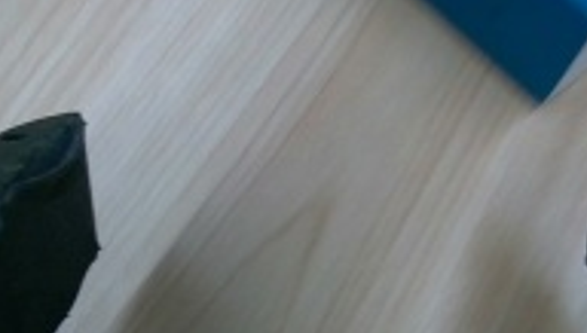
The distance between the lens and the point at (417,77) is 0.127 m.
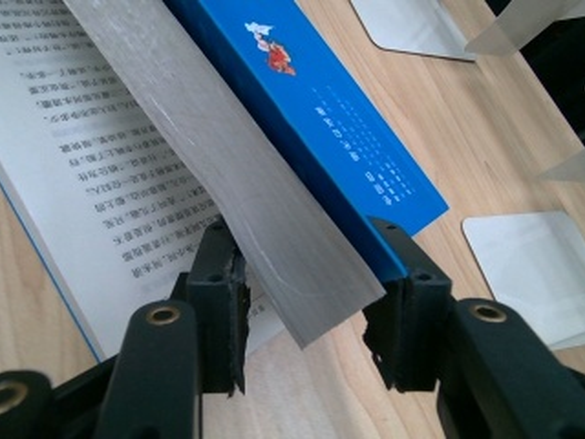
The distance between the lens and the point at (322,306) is 0.082 m.
